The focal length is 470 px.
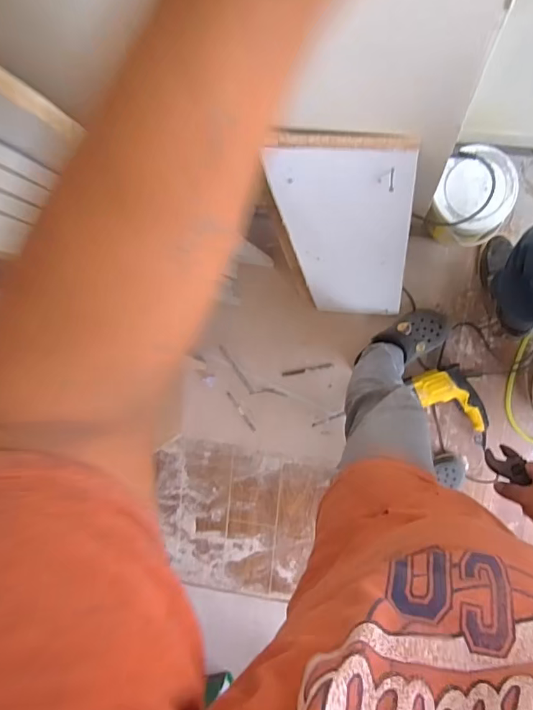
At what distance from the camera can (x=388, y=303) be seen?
1.127 metres

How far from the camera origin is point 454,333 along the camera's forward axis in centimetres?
117.7

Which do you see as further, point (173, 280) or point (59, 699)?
point (173, 280)

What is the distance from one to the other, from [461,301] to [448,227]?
25.3 centimetres

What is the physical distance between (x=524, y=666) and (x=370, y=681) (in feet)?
0.356

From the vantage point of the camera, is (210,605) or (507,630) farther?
(210,605)

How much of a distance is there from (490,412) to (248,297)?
71.4 centimetres

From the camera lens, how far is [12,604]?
17.0 cm

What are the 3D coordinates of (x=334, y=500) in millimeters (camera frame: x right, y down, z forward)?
(90, 186, 583)

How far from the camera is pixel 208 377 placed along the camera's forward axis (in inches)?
52.81

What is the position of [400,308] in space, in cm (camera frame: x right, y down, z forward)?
(34.1, -11.5, 115.0)

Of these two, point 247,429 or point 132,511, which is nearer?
point 132,511

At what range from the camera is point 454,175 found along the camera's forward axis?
3.018 ft

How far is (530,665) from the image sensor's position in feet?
0.821

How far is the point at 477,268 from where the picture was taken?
44.32 inches

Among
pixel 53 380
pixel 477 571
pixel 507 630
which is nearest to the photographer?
pixel 53 380

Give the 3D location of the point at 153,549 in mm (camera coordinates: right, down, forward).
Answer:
(-45, 82, 202)

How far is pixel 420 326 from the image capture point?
1.127 metres

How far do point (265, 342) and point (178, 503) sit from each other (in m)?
0.567

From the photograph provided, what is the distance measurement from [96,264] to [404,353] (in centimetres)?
99.4

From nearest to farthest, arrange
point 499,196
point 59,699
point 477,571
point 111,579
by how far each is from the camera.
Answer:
point 59,699
point 111,579
point 477,571
point 499,196

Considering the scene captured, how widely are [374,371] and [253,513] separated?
26.58 inches

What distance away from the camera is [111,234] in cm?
20.4
